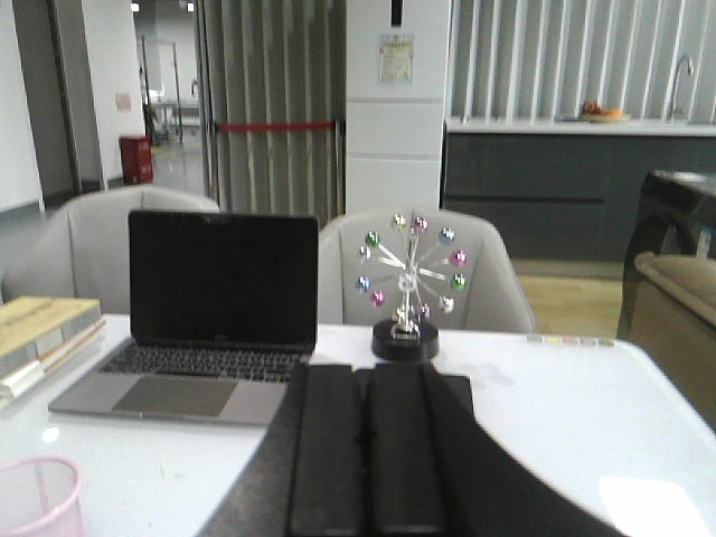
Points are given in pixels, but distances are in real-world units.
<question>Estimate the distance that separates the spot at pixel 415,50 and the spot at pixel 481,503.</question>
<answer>I'd say 326.5 centimeters.</answer>
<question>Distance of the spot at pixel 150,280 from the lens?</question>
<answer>Its depth is about 87.1 centimeters.</answer>
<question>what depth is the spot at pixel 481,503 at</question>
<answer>Somewhere near 7.5 centimeters.</answer>
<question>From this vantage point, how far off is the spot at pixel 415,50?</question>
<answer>The spot at pixel 415,50 sits about 310.1 centimeters away.</answer>
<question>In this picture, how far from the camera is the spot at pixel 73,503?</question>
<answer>About 41.8 centimeters from the camera.</answer>
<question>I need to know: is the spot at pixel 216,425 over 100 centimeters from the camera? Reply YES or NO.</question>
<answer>NO.</answer>
